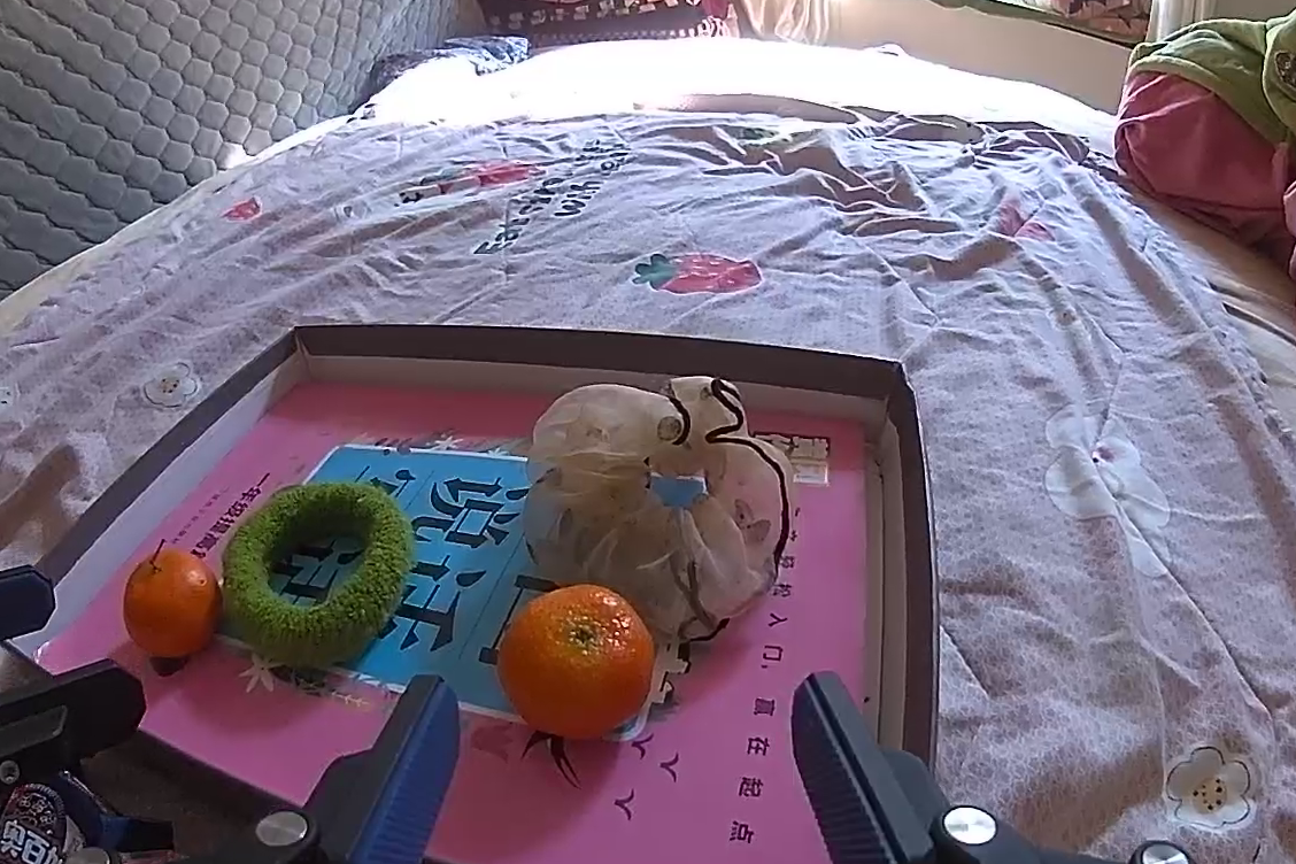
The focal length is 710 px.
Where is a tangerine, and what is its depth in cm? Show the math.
Location: (577, 654)
Edges: (513, 705), (641, 619)
Size in the image = sqrt((641 - 513)^2 + (705 - 619)^2) = 154 px
True size: about 3.9 cm
Distance = focal length * true size / size in the image = 710 * 3.9 / 154 = 18.0 cm
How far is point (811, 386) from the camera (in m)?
0.282
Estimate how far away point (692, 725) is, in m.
0.181
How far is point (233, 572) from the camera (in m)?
0.207
